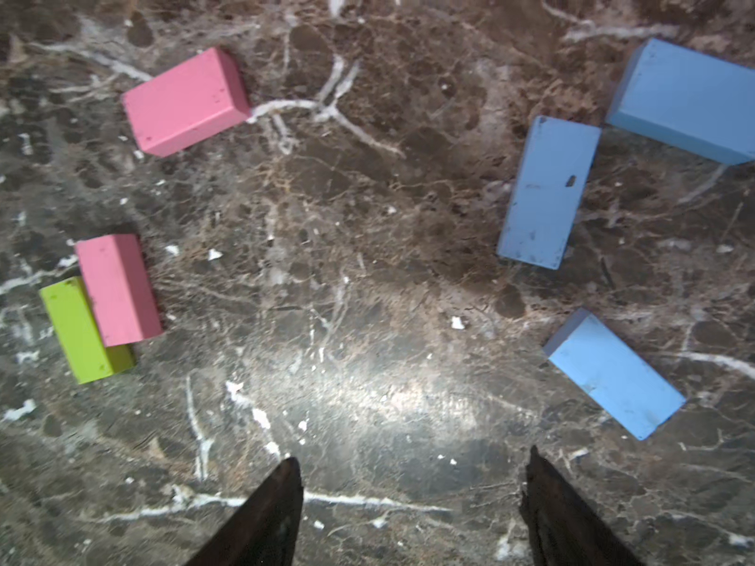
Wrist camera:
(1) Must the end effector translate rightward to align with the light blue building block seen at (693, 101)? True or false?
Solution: true
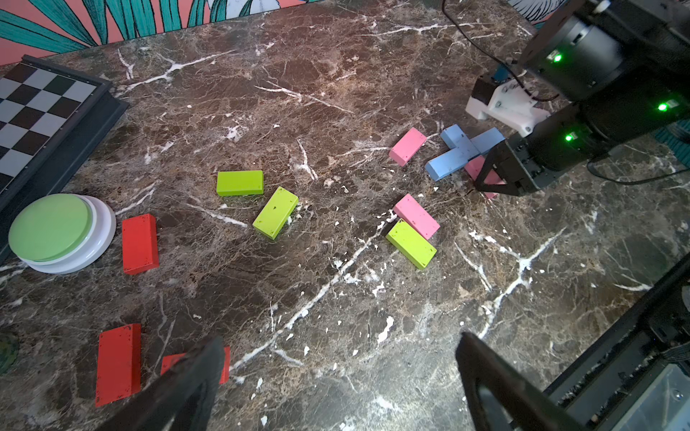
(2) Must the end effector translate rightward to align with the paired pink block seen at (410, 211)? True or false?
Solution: true
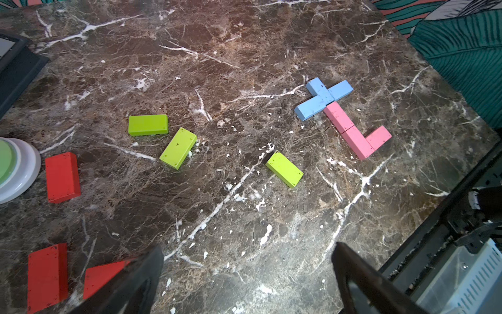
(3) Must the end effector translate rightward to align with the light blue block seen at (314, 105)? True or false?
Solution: true
